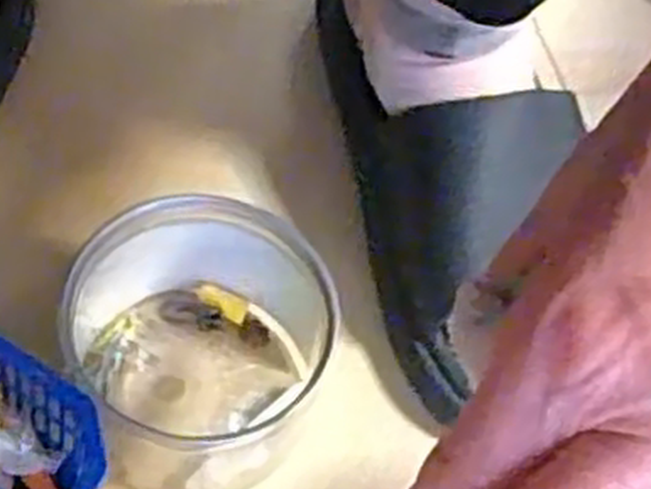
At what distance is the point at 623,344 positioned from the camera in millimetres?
182

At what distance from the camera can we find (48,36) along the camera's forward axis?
53.0 cm

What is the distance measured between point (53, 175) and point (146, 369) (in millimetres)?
119

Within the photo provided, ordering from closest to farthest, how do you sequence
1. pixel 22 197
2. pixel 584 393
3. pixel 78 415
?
pixel 584 393 < pixel 78 415 < pixel 22 197

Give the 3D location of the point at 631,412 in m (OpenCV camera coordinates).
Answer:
(0.052, 0.029, 0.185)

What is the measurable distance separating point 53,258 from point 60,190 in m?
0.04

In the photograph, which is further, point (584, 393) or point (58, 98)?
point (58, 98)

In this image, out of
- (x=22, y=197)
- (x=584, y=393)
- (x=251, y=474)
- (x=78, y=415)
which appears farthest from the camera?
(x=22, y=197)

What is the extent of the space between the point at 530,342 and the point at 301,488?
25.2cm

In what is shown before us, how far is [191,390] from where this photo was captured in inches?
17.24

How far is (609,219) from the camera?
192 millimetres

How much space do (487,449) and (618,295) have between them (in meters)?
0.04

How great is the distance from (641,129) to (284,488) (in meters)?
0.27

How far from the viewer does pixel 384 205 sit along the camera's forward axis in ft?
1.55

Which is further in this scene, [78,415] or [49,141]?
[49,141]

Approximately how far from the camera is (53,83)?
1.707 feet

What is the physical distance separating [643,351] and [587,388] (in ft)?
0.04

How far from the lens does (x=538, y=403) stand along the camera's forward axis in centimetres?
19.3

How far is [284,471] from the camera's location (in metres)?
0.43

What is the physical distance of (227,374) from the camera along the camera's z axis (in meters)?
0.45

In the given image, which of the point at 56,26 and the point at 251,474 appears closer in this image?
the point at 251,474

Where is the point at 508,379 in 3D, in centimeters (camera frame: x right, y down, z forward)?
(3.4, 2.6, 19.7)

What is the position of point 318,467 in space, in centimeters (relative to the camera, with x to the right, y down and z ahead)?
(-0.3, 9.4, 43.1)
